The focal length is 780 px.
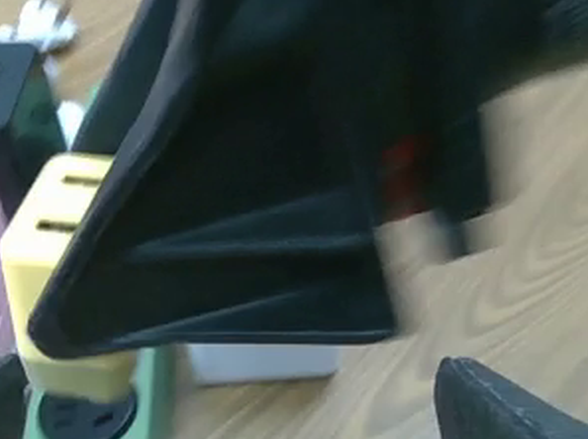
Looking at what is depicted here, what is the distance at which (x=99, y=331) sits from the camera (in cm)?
16.8

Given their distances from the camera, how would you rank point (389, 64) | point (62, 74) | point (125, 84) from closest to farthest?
point (389, 64), point (125, 84), point (62, 74)

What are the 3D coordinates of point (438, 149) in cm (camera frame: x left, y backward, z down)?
(-2.5, -13.7, -1.2)

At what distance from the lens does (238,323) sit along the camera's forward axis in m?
0.162

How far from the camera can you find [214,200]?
147 millimetres

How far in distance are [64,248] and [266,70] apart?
7.2cm

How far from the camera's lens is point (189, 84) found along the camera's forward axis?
0.406ft

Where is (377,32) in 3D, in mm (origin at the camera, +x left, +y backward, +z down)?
(-12, -118, -28)

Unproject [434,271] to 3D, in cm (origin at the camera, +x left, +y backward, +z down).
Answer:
(-6.4, -35.6, 2.4)

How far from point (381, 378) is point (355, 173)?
7.92 inches

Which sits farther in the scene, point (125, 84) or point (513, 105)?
point (513, 105)

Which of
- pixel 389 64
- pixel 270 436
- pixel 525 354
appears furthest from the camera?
pixel 525 354

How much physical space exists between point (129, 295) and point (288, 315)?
1.33 inches

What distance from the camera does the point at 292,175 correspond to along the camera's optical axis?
14.3 centimetres

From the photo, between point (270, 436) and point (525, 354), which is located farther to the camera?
point (525, 354)

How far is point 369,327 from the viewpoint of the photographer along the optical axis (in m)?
0.152

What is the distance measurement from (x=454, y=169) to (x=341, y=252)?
25mm

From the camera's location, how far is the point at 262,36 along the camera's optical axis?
118mm

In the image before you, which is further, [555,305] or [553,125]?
[553,125]

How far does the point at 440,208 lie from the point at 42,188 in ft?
0.315

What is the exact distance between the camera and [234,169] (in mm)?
142

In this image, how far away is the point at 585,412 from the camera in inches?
11.99

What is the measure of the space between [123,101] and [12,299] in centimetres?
5.5
